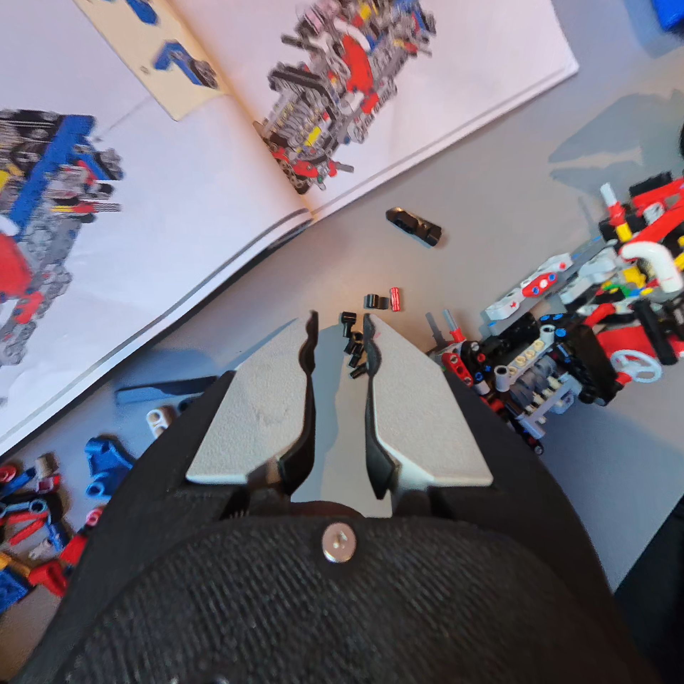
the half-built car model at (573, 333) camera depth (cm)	15.9
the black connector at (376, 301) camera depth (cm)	17.8
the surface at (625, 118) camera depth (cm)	23.1
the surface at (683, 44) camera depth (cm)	24.4
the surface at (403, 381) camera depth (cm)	9.0
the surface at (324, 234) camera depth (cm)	17.6
